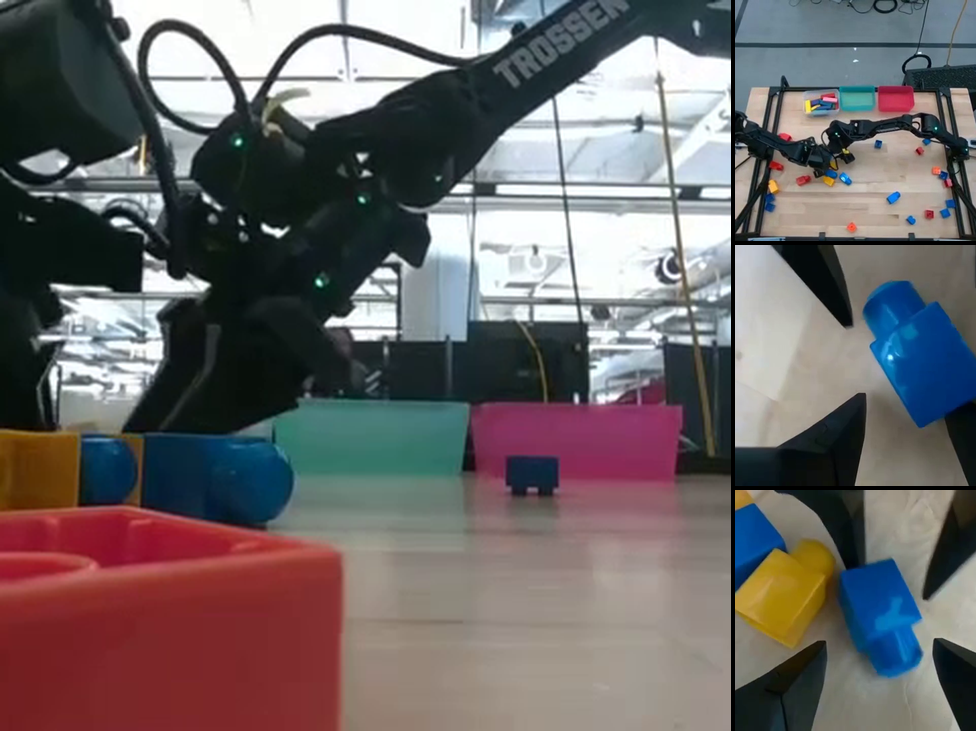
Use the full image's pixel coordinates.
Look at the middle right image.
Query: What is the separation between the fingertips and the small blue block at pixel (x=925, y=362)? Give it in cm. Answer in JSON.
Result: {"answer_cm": 4.1}
